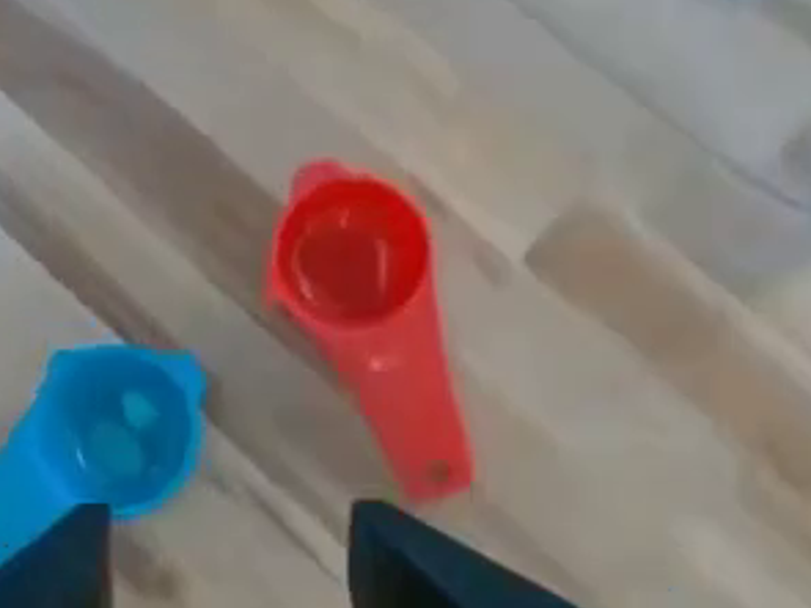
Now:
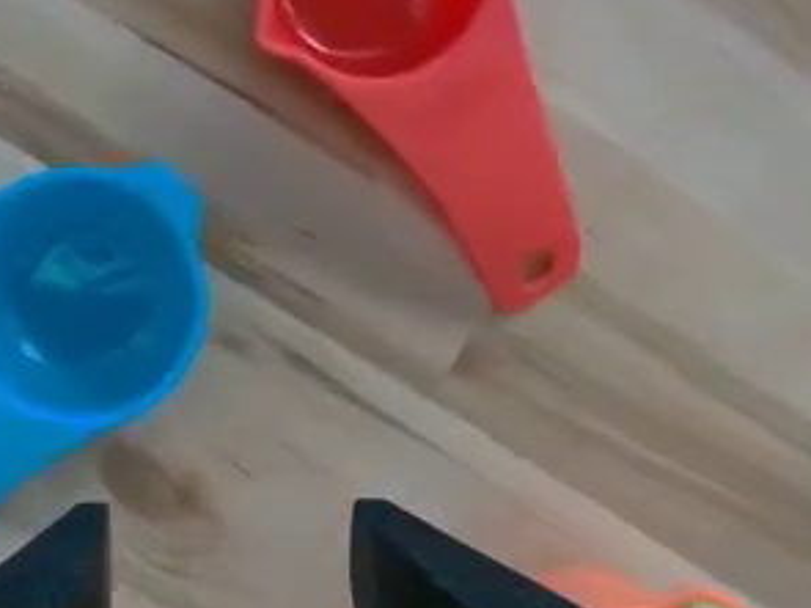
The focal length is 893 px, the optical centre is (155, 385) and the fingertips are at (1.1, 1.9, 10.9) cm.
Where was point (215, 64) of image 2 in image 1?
[248, 299]
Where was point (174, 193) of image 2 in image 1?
[191, 373]
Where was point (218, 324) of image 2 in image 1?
[211, 468]
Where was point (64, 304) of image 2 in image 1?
[109, 432]
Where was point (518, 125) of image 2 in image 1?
[431, 375]
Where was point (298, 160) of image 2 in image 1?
[288, 371]
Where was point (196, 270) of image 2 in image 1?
[194, 425]
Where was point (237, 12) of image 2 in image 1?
[262, 267]
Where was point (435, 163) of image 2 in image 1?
[371, 390]
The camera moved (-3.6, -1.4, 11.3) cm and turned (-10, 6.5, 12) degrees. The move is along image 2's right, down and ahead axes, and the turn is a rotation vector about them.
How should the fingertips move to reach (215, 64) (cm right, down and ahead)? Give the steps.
Same point in image 1: (248, 299)
Lens distortion: small
With the camera's turn undone = (248, 299) rotated by (10, -6.5, -12) degrees = (111, 132)
Shift in x = 111 - 215 = -104 px
Pixels from centre = 111 - 155 = -44 px
Depth = (focal length · move right - pixels from centre · move ahead) / shift = (893 · (-3.6) - (-44) · 11.3) / (-104) = (-3214.8 - (-497.2)) / (-104) = -2717.6 / (-104) = 26.1 cm
Right of the camera = (x - centre x) · depth / focal length = (215 - 155) · 26.1 / 893 = 1.8 cm
Down from the camera = (y - centre y) · depth / focal length = (64 - 385) · 26.1 / 893 = -9.4 cm
From the fingertips = (right, down, depth) - fingertips = (1.8, -9.4, 26.1) - (1.1, 1.9, 10.9) = (0.7, -11.3, 15.2) cm
Would closing now pinch that exact spot? no
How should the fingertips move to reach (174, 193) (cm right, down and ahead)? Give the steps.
Same point in image 1: (191, 373)
Lens distortion: small
With the camera's turn undone = (191, 373) rotated by (10, -6.5, -12) degrees = (70, 219)
Shift in x = 70 - 174 = -104 px
Pixels from centre = 70 - 155 = -85 px
Depth = (focal length · move right - pixels from centre · move ahead) / shift = (893 · (-3.6) - (-85) · 11.3) / (-104) = (-3214.8 - (-960.5)) / (-104) = -2254.3 / (-104) = 21.7 cm
Right of the camera = (x - centre x) · depth / focal length = (174 - 155) · 21.7 / 893 = 0.5 cm
Down from the camera = (y - centre y) · depth / focal length = (193 - 385) · 21.7 / 893 = -4.7 cm
From the fingertips = (right, down, depth) - fingertips = (0.5, -4.7, 21.7) - (1.1, 1.9, 10.9) = (-0.6, -6.6, 10.8) cm
Would closing now pinch that exact spot? no
